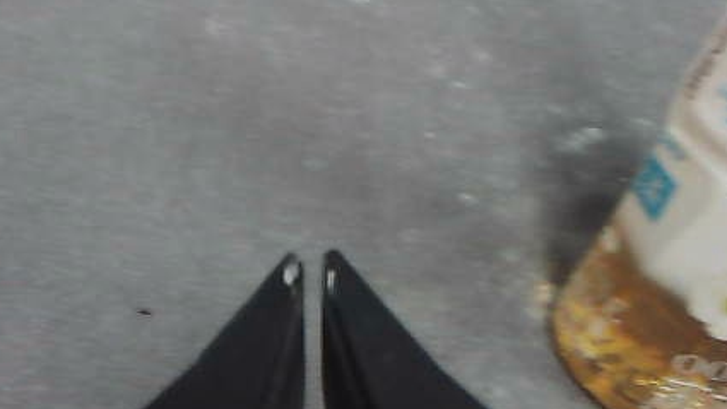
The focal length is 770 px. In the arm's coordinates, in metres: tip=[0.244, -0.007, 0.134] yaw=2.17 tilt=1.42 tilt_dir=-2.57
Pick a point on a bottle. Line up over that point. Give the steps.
Bottle: at (721, 252)
Spot straight below the gripper: below the picture
Offset right in the picture ≈ 0.120 m
Offset up in the picture ≈ 0.074 m
Picture right, in the arm's axes = (cos(yaw), sin(yaw)) = (cos(2.17), sin(2.17)) = (-0.564, 0.826)
Picture up, in the arm's axes = (-sin(yaw), cos(yaw)) = (-0.826, -0.564)
Move = offset right × picture right + offset up × picture up = 0.120 × (-0.564, 0.826) + 0.074 × (-0.826, -0.564) = (-0.129, 0.057) m
New position = tip + move = (0.244, -0.007) + (-0.129, 0.057) = (0.115, 0.050) m
Distance to move = √((-0.129)² + 0.057²) = 0.141 m
Lined up before moving (within 0.02 m)? 0.141 ≥ 0.02, so no
